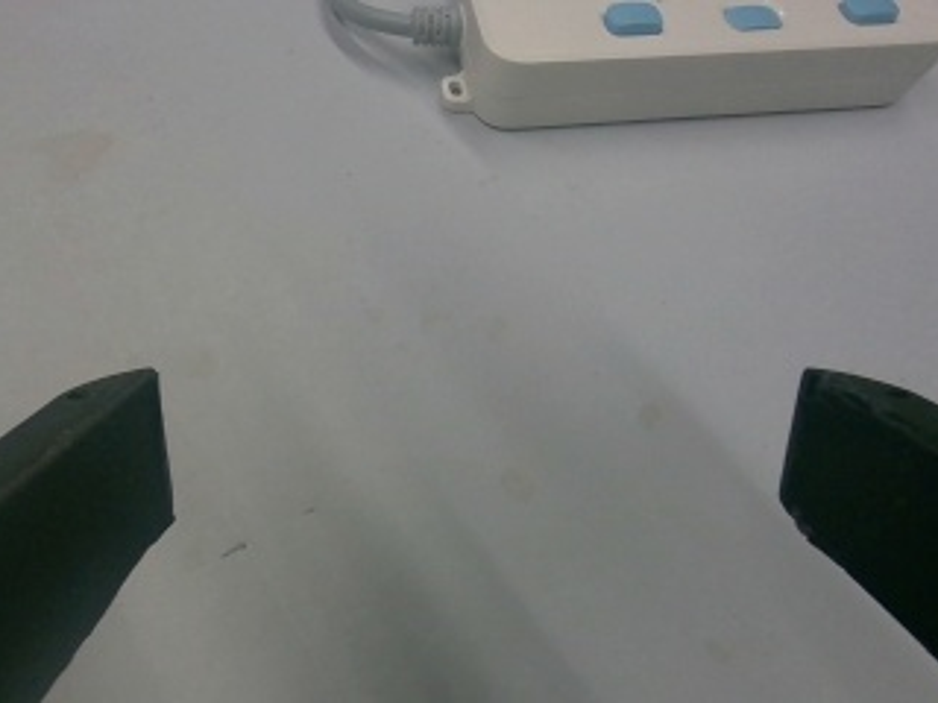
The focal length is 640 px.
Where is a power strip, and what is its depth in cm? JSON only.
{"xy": [573, 62], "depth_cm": 19.4}
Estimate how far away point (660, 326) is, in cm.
18.5
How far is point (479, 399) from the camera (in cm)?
17.1
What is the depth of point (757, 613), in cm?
15.1
